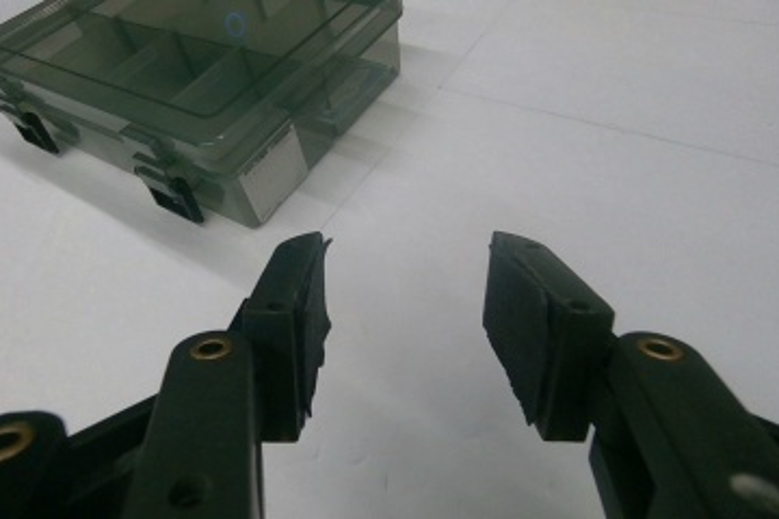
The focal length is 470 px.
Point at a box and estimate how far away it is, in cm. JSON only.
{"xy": [206, 91], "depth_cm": 20.3}
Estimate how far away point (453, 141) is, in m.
0.218
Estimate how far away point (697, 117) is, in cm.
20.6
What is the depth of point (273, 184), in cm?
19.8
